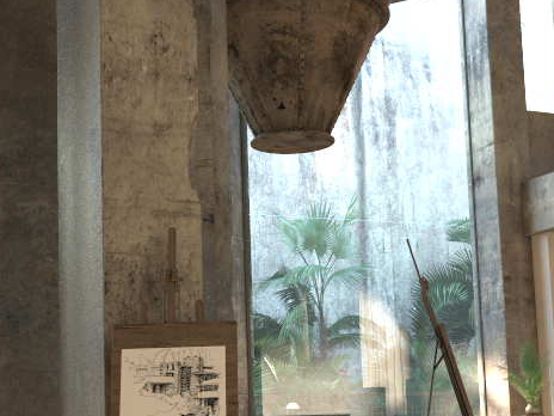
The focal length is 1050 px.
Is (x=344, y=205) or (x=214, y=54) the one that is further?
(x=344, y=205)

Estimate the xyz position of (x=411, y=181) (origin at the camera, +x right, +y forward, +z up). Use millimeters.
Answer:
(7368, 58300, 1434)

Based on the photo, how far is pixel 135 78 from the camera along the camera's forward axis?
6.44 metres

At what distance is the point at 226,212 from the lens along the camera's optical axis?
822 cm

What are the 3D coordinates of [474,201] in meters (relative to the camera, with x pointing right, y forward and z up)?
(2.68, 14.43, 0.08)

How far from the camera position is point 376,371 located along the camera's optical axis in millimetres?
54992

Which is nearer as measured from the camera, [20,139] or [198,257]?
[198,257]

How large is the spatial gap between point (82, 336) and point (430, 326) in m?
49.6

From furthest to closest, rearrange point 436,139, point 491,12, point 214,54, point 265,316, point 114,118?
point 436,139, point 265,316, point 491,12, point 214,54, point 114,118

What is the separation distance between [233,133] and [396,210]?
44197 millimetres

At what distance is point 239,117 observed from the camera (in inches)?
517

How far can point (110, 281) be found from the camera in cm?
611

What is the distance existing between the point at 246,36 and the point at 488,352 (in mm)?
6171

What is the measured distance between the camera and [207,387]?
18.5 ft

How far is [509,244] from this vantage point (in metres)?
13.9

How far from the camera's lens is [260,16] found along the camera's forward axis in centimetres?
977

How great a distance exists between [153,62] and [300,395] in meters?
42.5

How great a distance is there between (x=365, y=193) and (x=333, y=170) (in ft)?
10.2

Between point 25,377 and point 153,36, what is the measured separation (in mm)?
4299

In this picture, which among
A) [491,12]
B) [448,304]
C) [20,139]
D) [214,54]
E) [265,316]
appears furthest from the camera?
[448,304]

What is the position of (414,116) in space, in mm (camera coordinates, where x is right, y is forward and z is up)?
(7688, 59575, 5053)

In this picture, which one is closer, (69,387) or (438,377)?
(69,387)

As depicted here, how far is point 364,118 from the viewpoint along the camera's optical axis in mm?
57082
